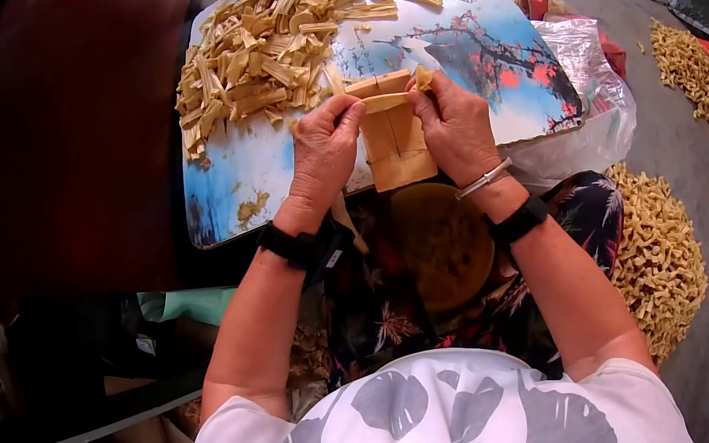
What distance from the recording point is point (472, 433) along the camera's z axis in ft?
0.60

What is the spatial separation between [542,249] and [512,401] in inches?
5.44

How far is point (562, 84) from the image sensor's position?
0.32 m

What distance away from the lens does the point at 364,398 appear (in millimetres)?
248

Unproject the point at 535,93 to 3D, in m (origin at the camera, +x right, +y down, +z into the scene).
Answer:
(0.233, -0.179, 0.329)

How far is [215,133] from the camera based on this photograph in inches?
16.81

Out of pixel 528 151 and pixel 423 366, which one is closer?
pixel 423 366

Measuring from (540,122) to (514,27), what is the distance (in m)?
0.18

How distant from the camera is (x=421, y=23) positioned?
1.256 ft

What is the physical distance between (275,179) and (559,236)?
336 mm

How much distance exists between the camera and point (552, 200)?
0.39m

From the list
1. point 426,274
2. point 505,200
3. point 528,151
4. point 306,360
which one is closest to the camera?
point 505,200

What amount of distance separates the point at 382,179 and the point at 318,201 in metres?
0.09

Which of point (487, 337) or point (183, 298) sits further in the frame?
point (183, 298)

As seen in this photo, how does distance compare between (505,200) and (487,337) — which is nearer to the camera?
(505,200)

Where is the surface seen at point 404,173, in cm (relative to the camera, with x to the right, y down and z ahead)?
(5.6, -5.4, 33.8)

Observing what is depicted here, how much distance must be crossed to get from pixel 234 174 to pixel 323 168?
7.56 inches

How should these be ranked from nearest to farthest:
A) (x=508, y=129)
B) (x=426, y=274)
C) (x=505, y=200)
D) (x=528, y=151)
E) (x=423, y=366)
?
(x=505, y=200)
(x=423, y=366)
(x=508, y=129)
(x=528, y=151)
(x=426, y=274)

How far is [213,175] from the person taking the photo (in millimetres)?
416

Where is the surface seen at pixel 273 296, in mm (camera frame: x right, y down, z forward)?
(-77, 69, 272)

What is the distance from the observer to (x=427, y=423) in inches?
7.69

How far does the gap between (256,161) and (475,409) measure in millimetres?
393

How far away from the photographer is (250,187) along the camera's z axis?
0.40m
